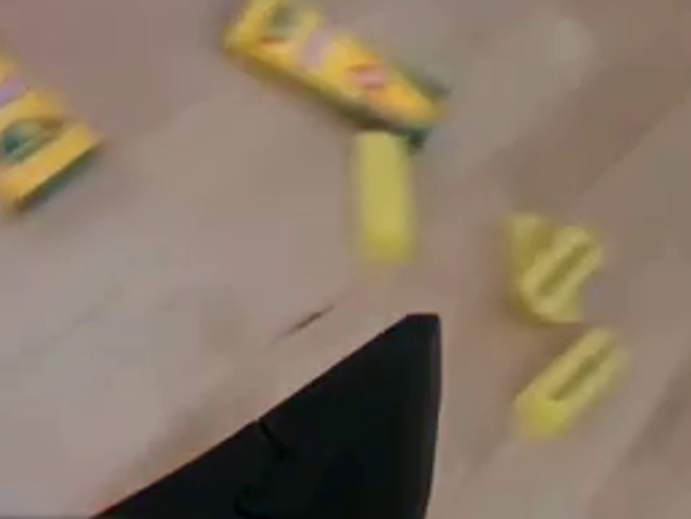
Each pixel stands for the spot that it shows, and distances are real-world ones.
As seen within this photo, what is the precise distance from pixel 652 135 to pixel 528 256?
140mm

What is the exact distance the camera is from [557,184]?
434 mm

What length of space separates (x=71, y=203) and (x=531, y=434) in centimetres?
20.4

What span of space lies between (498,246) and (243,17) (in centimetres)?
15.4

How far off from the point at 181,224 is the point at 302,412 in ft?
0.912

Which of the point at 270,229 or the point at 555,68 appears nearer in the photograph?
the point at 270,229

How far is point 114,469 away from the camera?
308mm

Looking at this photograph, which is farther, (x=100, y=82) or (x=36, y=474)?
(x=100, y=82)

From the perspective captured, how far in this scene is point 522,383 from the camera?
1.246ft

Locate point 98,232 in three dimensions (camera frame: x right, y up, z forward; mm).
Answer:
(-88, 10, 338)

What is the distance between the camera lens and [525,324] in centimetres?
39.3

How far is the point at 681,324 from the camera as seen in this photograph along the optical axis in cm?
43.0

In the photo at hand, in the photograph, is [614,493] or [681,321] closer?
[614,493]

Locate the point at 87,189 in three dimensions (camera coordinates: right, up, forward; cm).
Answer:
(-9.4, 2.7, 34.3)

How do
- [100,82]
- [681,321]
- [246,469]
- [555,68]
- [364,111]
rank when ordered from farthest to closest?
[555,68] → [681,321] → [364,111] → [100,82] → [246,469]

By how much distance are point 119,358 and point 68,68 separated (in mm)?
120

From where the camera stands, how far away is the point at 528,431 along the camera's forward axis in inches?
14.59

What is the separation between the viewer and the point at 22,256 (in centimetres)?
32.5

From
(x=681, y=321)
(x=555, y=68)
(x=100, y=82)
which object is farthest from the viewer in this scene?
(x=555, y=68)

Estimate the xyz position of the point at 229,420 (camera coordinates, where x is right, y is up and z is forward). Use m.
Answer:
(-0.039, -0.057, 0.328)

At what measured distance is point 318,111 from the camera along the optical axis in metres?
0.397

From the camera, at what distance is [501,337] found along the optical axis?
38.4cm

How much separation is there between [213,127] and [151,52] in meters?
0.041
